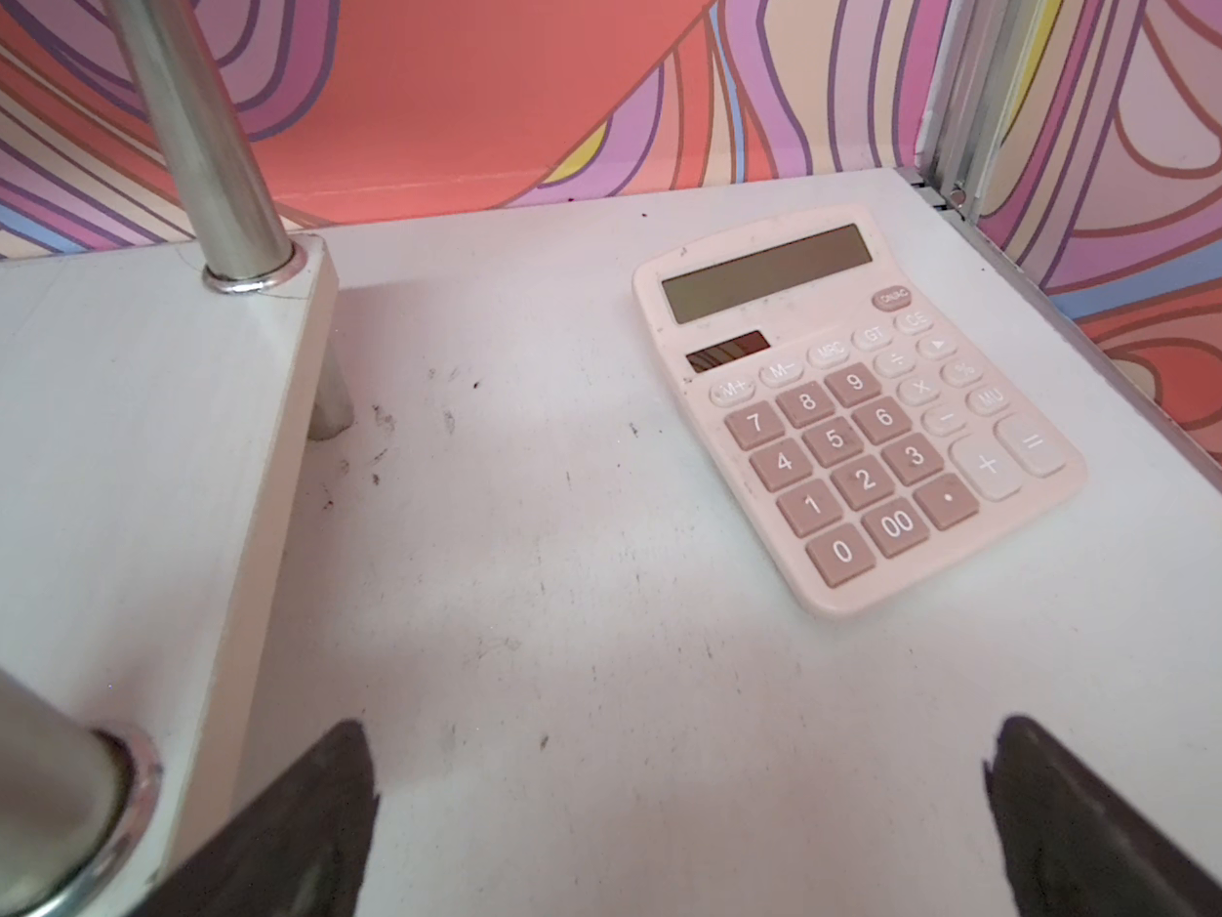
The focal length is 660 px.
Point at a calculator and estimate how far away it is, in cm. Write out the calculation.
Position in the image: (888, 458)
Edge pixels: (755, 223), (959, 560)
Span in the image = √((959 − 755)² + (560 − 223)²) = 394 px
Actual span ≈ 15.2 cm
Distance from the camera = focal length × actual span ÷ span in the image = 660 × 15.2 ÷ 394 = 25.5 cm
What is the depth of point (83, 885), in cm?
10.0
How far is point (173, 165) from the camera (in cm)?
19.7
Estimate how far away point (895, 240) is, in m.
0.37
